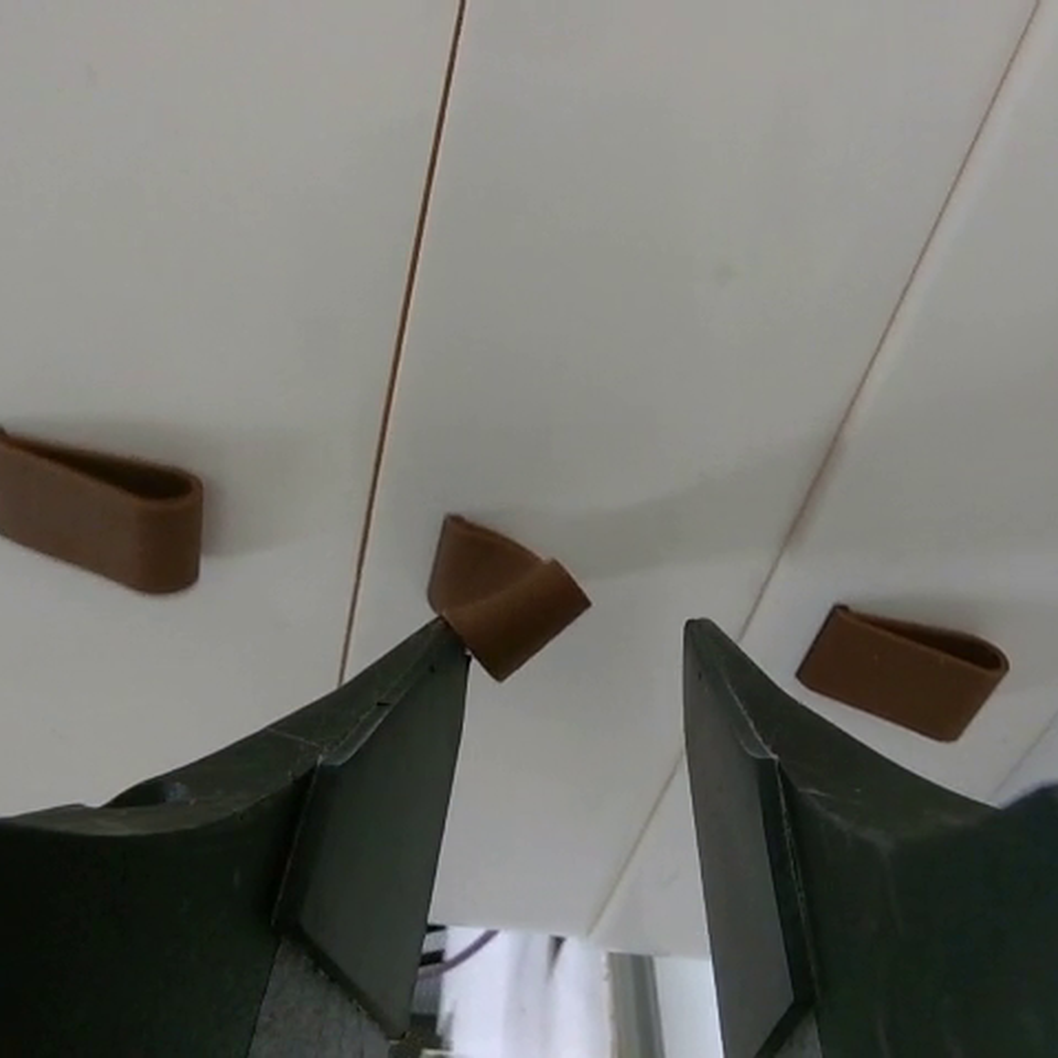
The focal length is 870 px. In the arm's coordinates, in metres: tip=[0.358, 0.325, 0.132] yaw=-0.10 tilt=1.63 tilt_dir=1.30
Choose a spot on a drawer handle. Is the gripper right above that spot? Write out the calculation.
Drawer handle: at (117, 516)
Where the gripper would land: (572, 633)
Error right in the picture ~ -0.004 m
Error up in the picture ~ 0.006 m
Picture right, in the arm's axes = (cos(yaw), sin(yaw)) = (cos(-0.10), sin(-0.10)) = (0.995, -0.100)
Picture up, in the arm's axes = (-sin(yaw), cos(yaw)) = (0.100, 0.995)
Move = error right * picture right + error up * picture up = -0.004 * (0.995, -0.100) + 0.006 * (0.100, 0.995) = (-0.003, 0.006) m
New position = tip + move = (0.358, 0.325) + (-0.003, 0.006) = (0.355, 0.331) m
Length of the move = sqrt((-0.003)**2 + 0.006**2) = 0.007 m
Lined up (within 0.02 m)? 0.007 < 0.02, so yes
